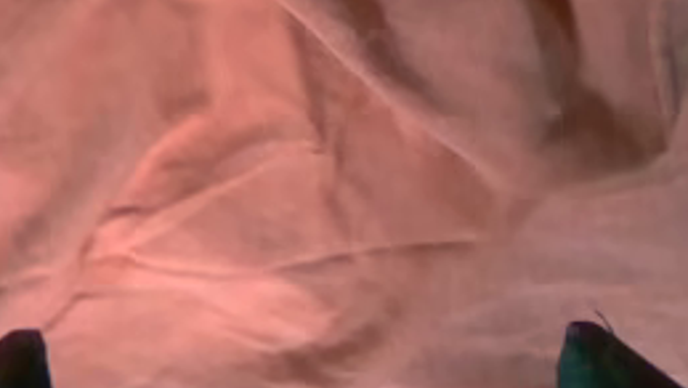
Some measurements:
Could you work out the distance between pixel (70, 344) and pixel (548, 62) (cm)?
21.3 centimeters
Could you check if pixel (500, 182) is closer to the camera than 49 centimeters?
yes
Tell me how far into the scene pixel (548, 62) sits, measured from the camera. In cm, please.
21.4 centimeters
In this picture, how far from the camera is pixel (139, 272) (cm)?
30.6 centimeters
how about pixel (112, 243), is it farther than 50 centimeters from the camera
no
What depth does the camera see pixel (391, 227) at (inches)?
10.8 inches
